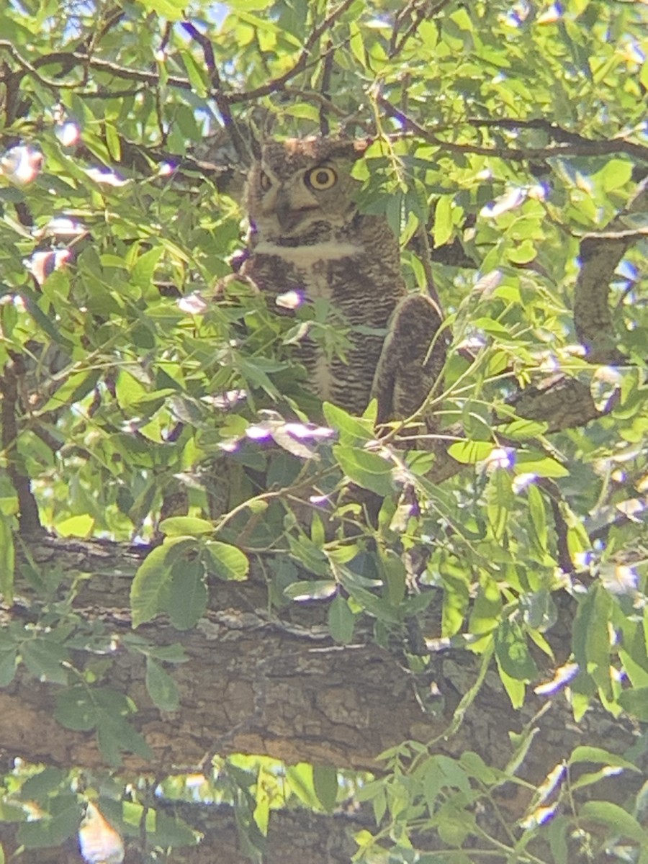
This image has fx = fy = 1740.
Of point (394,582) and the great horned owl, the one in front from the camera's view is point (394,582).
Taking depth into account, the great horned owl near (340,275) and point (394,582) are 0.52 m apart.
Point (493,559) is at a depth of 1.29 m.
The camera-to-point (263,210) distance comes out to 1.76 m.
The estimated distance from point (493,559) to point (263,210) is 0.60 m.
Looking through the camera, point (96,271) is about 1.30 m away.
